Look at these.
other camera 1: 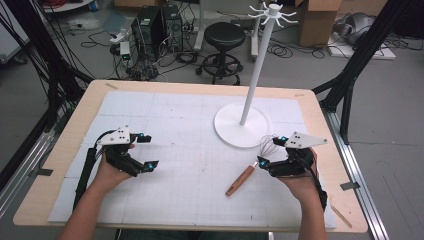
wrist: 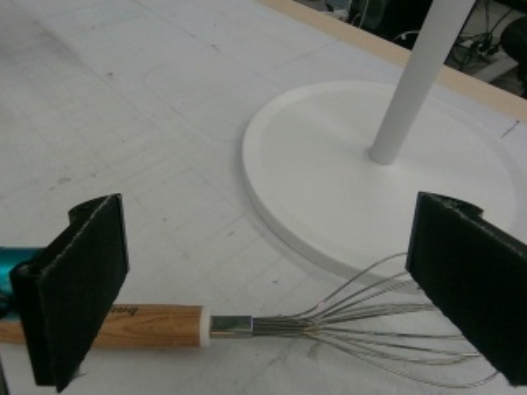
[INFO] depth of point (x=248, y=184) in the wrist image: 24 cm
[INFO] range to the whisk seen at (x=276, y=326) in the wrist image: 18 cm
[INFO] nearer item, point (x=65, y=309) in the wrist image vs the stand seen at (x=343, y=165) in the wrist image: Point (x=65, y=309) in the wrist image
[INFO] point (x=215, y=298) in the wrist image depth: 19 cm
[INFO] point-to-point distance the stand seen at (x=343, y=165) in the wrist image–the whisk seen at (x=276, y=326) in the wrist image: 12 cm
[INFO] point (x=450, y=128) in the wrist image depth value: 30 cm
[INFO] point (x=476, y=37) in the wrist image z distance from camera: 186 cm
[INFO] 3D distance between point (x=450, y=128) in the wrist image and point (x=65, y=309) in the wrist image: 31 cm
